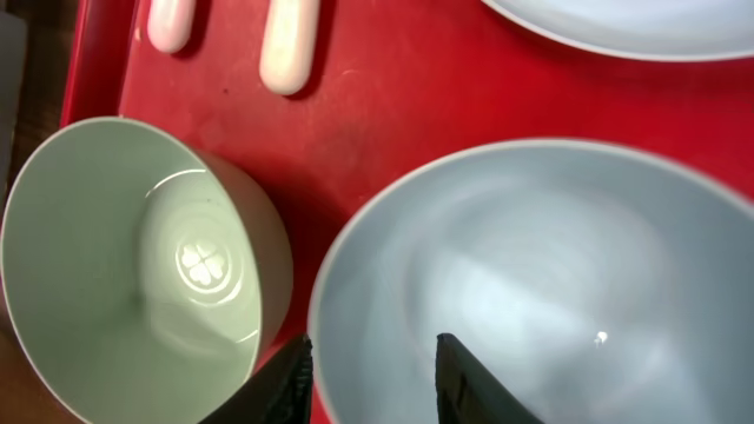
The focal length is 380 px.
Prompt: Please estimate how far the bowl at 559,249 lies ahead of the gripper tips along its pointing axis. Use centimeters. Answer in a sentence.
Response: In the gripper's forward direction, the gap from the tips to the bowl at 559,249 measures 4.0 centimeters.

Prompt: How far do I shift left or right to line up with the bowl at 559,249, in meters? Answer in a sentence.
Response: The left/right displacement of the bowl at 559,249 relative to the tool tip is 0.063 meters to the right.

